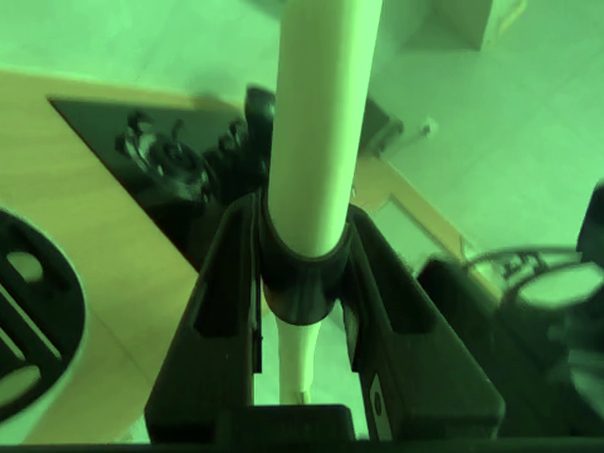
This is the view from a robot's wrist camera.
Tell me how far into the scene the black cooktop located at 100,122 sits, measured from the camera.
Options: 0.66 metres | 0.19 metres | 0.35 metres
0.66 metres
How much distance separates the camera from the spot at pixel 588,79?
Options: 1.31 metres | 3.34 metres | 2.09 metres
1.31 metres
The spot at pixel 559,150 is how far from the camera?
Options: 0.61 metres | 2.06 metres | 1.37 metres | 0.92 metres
1.37 metres
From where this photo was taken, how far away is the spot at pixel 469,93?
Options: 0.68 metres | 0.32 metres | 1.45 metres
1.45 metres
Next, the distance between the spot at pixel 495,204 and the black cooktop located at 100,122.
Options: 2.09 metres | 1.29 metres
1.29 metres
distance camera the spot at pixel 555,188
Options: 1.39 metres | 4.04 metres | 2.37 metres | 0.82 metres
1.39 metres
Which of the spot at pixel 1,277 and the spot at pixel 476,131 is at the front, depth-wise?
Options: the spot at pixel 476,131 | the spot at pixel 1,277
the spot at pixel 1,277
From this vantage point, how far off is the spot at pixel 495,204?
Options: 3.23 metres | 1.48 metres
1.48 metres
